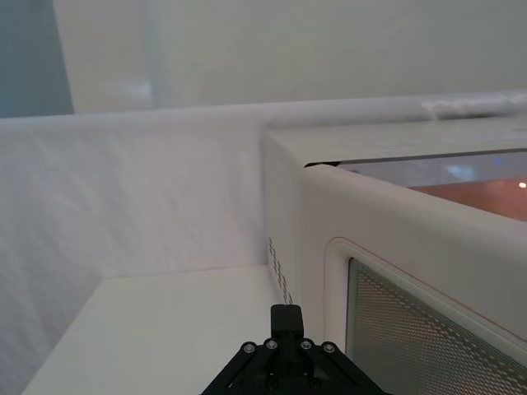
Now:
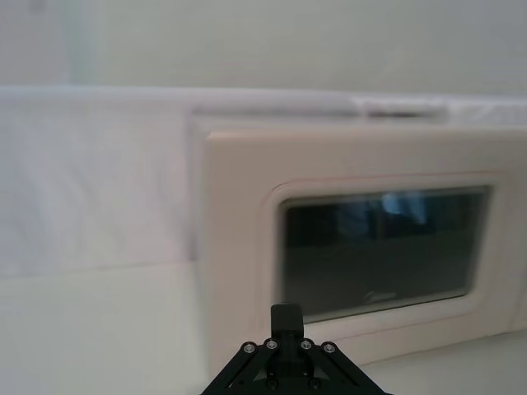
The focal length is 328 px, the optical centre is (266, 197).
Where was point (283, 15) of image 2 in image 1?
[348, 20]
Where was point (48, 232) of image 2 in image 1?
[138, 239]
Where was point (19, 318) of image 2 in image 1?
[123, 316]
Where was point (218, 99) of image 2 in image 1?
[288, 112]
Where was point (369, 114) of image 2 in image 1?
[440, 118]
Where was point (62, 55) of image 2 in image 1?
[144, 78]
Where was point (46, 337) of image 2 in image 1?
[148, 335]
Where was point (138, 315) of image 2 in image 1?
[222, 317]
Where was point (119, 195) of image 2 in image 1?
[198, 205]
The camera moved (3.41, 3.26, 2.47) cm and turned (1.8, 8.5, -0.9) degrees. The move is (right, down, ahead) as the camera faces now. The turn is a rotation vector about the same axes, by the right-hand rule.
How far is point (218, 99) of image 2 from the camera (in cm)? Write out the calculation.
In image 1: (288, 112)
Lens distortion: small
Corrected for the turn = (288, 112) rotated by (-1.8, -8.5, 0.9) degrees = (241, 123)
Disparity in y = 123 - 99 = 24 px
Pixels from centre = 123 - 197 = -74 px
Depth = (focal length * move down - pixels from centre * move ahead) / disparity = (328 * 3.26 - (-74) * 2.47) / 24 = (1069.28 - (-182.78)) / 24 = 1252.06 / 24 = 52.2 cm
